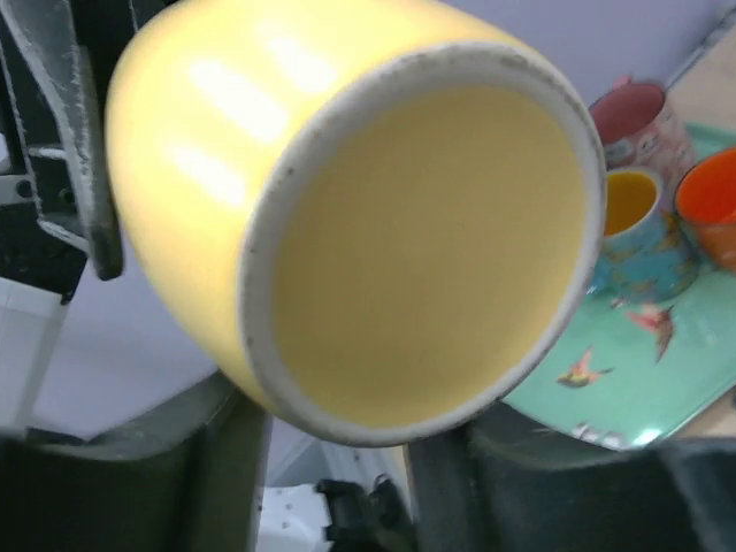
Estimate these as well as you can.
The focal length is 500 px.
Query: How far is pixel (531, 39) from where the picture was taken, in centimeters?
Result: 64.8 cm
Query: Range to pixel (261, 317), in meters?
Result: 0.060 m
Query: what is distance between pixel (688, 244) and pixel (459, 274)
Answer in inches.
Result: 19.7 in
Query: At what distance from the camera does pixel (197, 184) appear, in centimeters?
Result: 6.2 cm
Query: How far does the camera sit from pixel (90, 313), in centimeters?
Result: 60.2 cm
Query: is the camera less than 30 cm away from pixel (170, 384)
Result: No
